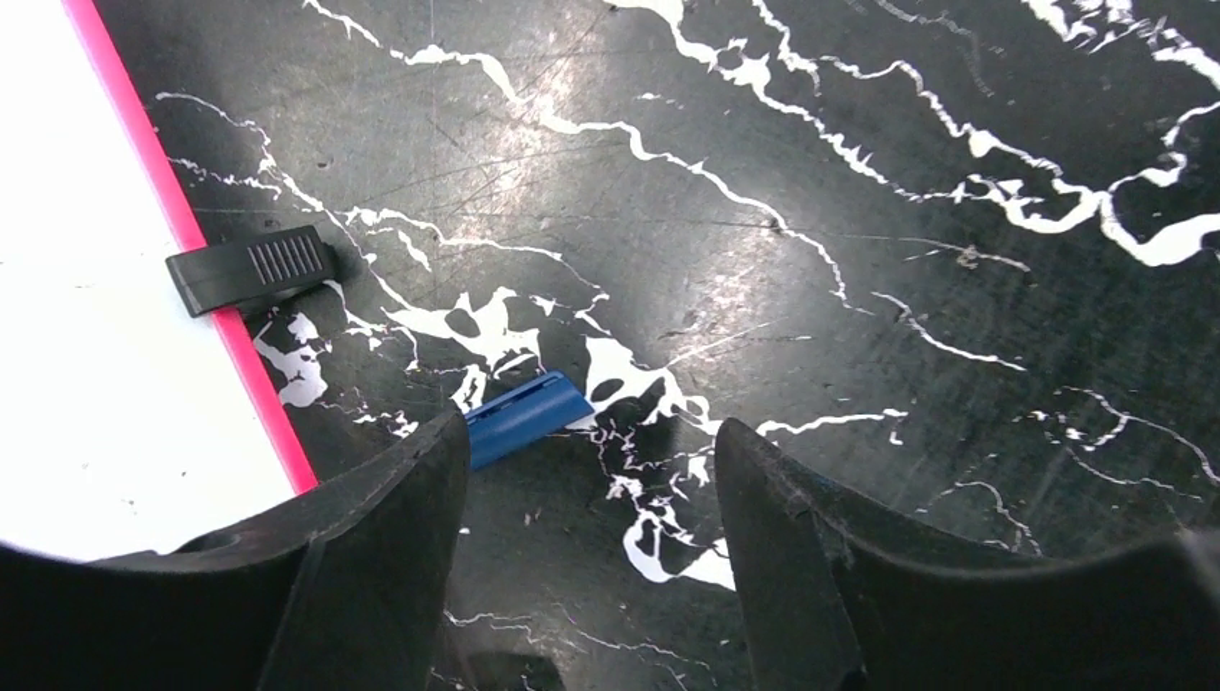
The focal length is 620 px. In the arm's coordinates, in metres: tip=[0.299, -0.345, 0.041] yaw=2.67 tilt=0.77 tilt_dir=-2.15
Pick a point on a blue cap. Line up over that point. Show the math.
Blue cap: pixel (544, 403)
Spot straight below the gripper: (583, 412)
Gap right in the image ≈ -0.010 m
Gap up in the image ≈ 0.003 m
Image right, in the arm's axes = (cos(yaw), sin(yaw)) = (cos(2.67), sin(2.67)) = (-0.891, 0.454)
Image up, in the arm's axes = (-sin(yaw), cos(yaw)) = (-0.454, -0.891)
Move = gap right * image right + gap up * image up = -0.010 * (-0.891, 0.454) + 0.003 * (-0.454, -0.891) = (0.008, -0.007) m
Goal = tip + move = (0.299, -0.345) + (0.008, -0.007) = (0.307, -0.352) m
Length of the move = sqrt(0.008^2 + (-0.007)^2) = 0.011 m
Lined up to begin with (within 0.02 m)? 0.011 < 0.02, so yes
